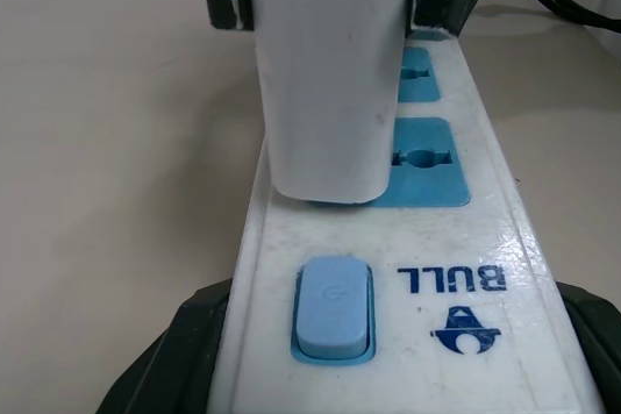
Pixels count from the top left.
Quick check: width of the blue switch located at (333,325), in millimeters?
It measures about 12 mm.
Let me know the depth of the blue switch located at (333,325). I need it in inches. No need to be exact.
Approximately 3 in.
